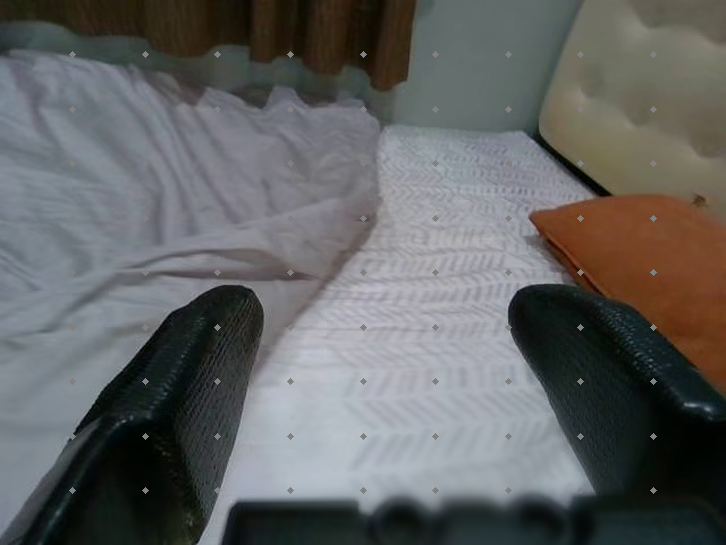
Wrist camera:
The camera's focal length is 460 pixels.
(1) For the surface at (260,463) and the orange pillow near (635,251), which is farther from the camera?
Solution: the orange pillow near (635,251)
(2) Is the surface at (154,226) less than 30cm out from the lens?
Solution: no
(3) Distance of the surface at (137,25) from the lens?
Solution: approximately 91.5cm
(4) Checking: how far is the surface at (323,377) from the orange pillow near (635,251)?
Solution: approximately 42.4cm
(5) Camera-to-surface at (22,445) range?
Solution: approximately 29.9cm
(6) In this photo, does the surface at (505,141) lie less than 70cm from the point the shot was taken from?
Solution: no
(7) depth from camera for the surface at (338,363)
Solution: approximately 47.7cm
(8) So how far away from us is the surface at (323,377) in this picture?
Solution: approximately 45.9cm
